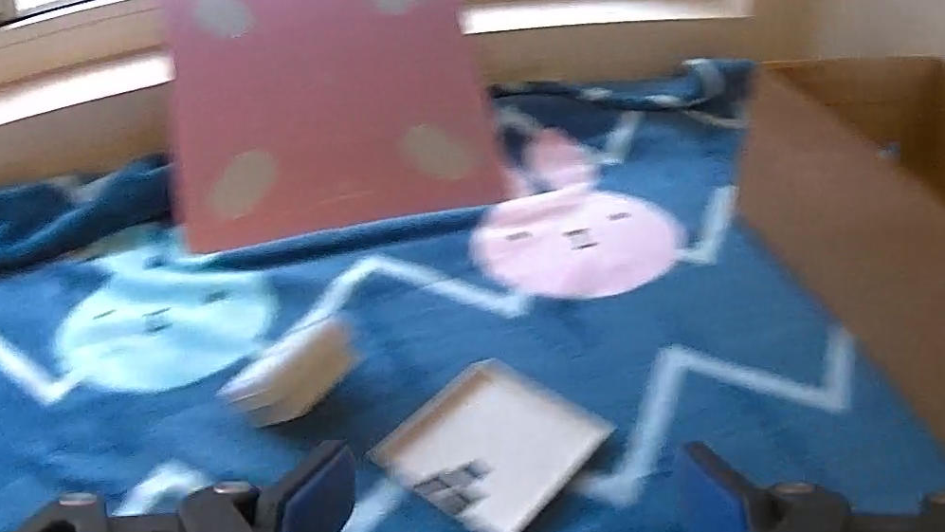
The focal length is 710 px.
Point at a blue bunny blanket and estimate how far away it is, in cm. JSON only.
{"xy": [63, 439], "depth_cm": 34.4}
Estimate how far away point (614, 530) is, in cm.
32.5
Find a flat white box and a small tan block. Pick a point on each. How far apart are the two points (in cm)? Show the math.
Flat white box: pixel (490, 463), depth ≈ 35.4 cm
Small tan block: pixel (294, 382), depth ≈ 33.5 cm
Gap across the image ≈ 10.5 cm
Depth gap = 35.4 - 33.5 = 1.9 cm
Straight-line distance = √(gap across the image² + depth gap²) = √(10.5² + 1.9²) = 10.7 cm
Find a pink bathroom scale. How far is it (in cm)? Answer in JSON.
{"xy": [329, 98], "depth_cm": 53.5}
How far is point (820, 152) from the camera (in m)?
0.426
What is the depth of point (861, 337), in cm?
42.7
